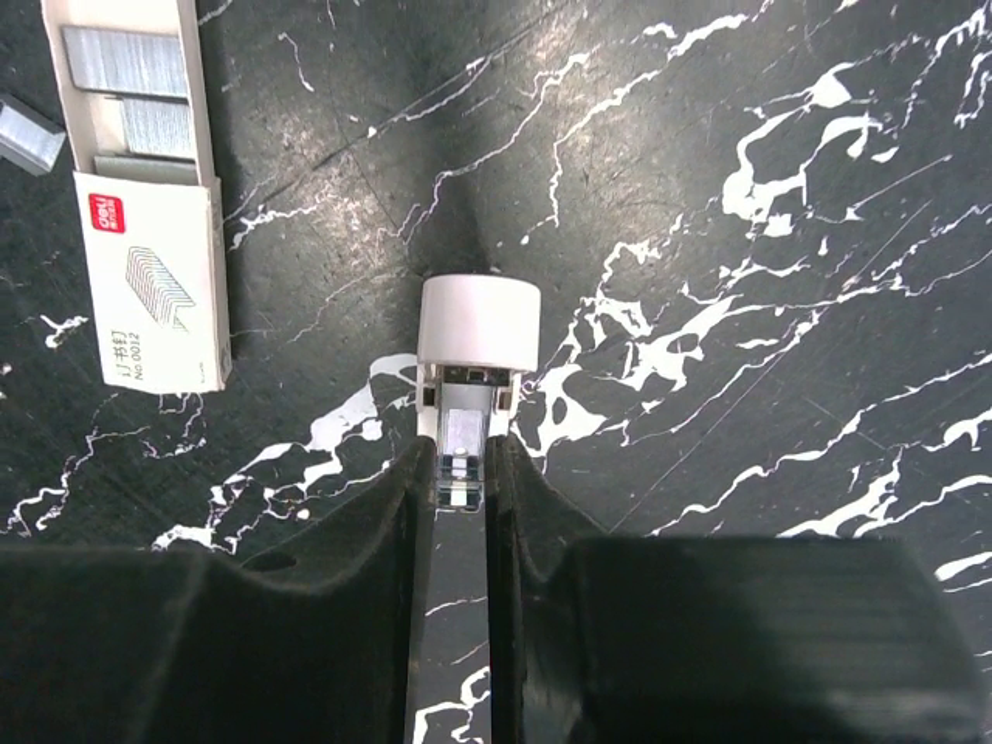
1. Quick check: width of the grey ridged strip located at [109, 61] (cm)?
1.3 cm or so.
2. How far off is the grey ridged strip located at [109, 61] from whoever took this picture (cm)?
I'd say 13.4 cm.
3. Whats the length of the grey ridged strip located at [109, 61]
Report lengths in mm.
About 24 mm, I think.
